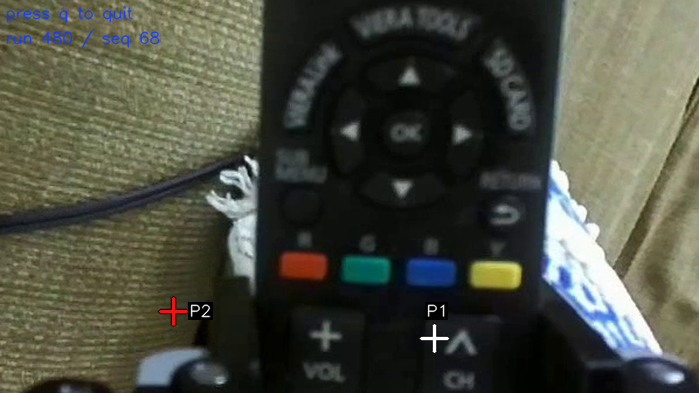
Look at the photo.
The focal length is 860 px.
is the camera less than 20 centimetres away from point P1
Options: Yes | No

Yes

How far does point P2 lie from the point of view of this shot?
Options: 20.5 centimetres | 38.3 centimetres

38.3 centimetres

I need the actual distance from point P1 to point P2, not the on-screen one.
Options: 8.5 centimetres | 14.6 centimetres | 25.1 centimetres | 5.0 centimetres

25.1 centimetres

